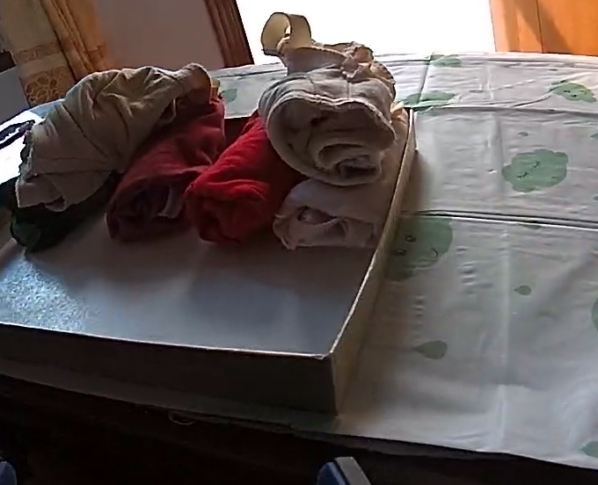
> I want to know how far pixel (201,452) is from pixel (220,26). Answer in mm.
roughly 1186 mm
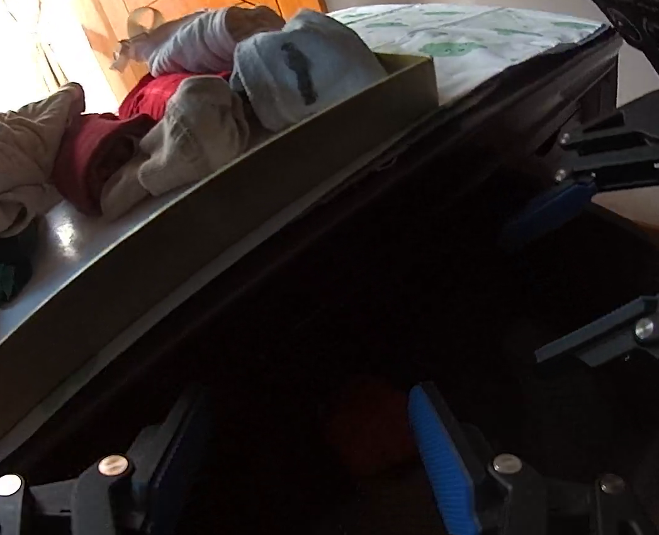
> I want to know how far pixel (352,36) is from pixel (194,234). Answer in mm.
roughly 127 mm
